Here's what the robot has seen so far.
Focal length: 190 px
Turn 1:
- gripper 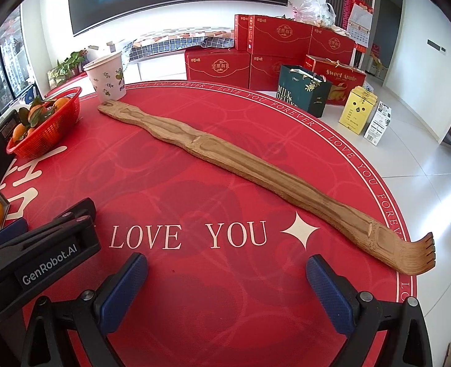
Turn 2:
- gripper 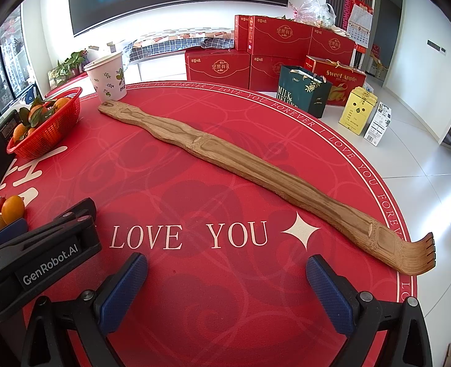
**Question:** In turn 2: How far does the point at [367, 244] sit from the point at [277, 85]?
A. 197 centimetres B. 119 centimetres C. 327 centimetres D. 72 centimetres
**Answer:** B

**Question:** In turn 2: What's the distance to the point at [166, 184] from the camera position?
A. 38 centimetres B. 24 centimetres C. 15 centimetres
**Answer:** C

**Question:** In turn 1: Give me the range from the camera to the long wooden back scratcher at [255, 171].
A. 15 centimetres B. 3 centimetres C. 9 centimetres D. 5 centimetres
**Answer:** A

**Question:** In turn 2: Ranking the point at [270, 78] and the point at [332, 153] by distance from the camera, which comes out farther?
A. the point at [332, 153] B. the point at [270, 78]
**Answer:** B

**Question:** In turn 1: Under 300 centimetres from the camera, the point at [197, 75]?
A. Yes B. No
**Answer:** A

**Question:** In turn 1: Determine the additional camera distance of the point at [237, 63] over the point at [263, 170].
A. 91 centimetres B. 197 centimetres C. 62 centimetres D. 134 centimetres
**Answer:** A

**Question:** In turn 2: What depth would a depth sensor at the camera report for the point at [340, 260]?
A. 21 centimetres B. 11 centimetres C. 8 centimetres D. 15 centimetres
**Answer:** B

